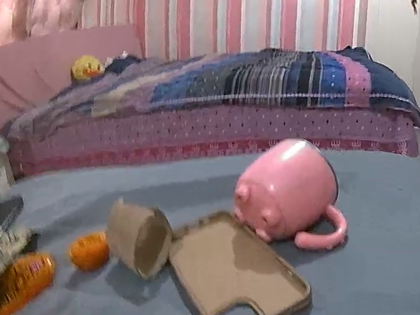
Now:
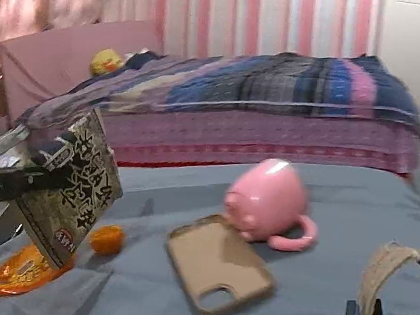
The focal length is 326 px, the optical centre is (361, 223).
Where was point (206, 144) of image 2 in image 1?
[195, 143]
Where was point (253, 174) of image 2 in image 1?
[265, 160]
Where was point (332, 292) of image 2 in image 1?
[384, 298]
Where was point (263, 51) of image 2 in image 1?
[246, 48]
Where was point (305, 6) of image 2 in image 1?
[287, 1]
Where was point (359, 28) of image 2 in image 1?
[343, 20]
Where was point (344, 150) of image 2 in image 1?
[341, 141]
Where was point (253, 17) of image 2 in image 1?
[234, 15]
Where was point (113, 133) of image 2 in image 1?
[97, 138]
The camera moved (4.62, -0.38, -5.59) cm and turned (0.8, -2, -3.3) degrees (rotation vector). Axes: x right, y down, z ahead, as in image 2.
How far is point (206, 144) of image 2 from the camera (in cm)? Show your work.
Match in image 1: (195, 143)
Lens distortion: too large to triangulate
Estimated depth ≈ 115.5 cm
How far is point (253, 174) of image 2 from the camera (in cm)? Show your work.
Match in image 1: (265, 160)
Lens distortion: too large to triangulate
Estimated depth ≈ 32.7 cm
